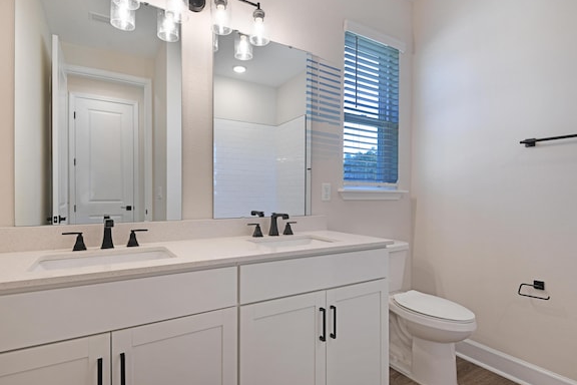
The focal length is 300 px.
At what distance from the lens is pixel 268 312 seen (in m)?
1.19

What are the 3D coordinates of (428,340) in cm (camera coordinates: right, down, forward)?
(81, 86, 177)

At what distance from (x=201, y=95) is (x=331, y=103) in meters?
0.89

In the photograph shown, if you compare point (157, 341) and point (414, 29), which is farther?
point (414, 29)

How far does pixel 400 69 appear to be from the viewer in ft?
8.11

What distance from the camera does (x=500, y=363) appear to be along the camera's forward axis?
194 cm

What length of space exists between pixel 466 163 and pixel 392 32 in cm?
115

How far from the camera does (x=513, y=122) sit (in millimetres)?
1936

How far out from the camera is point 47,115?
1.26 metres

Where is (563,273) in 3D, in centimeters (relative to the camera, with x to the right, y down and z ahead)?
(153, 45, 172)

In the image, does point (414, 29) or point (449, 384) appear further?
point (414, 29)

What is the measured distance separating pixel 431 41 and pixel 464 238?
1.52 m

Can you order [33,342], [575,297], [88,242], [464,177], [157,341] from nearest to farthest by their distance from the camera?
[33,342] < [157,341] < [88,242] < [575,297] < [464,177]

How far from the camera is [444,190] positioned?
2311 millimetres

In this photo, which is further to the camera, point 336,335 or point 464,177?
point 464,177

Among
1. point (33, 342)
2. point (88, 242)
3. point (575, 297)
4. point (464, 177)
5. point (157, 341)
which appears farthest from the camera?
point (464, 177)

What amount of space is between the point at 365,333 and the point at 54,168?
159 centimetres

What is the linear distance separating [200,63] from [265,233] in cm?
98

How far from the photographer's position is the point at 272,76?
1.81 m

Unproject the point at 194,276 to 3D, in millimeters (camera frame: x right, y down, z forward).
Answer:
(-325, 290, 1032)

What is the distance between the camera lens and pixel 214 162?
1.61m

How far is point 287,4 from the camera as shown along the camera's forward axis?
1.87 meters

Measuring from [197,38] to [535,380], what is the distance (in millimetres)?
2699
